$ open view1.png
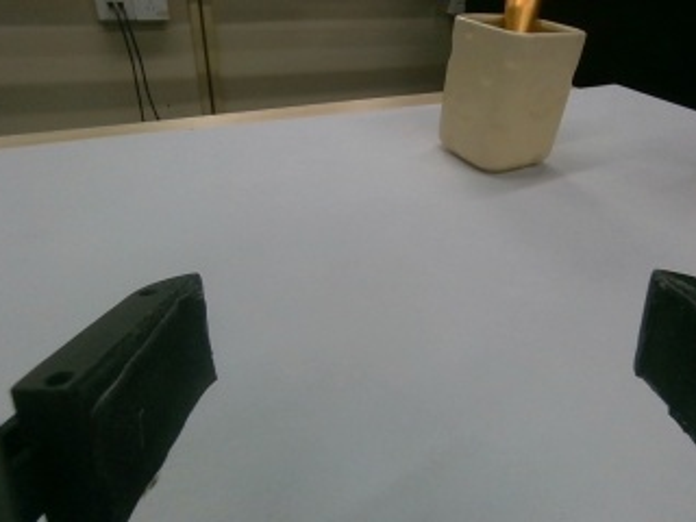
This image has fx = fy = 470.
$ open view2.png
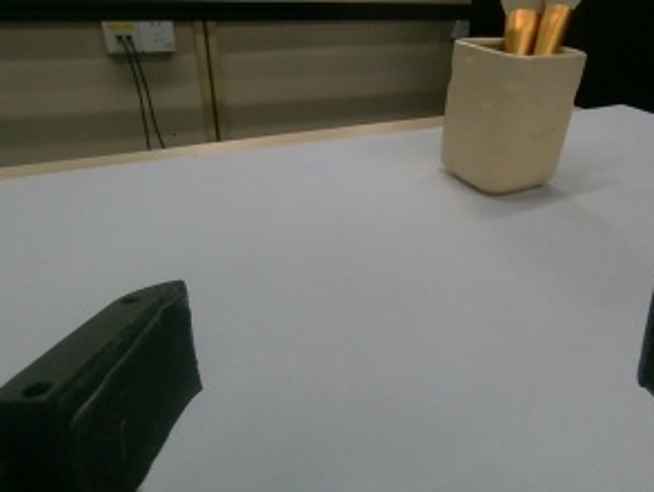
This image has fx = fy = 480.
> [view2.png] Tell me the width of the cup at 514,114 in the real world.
Around 97 mm.
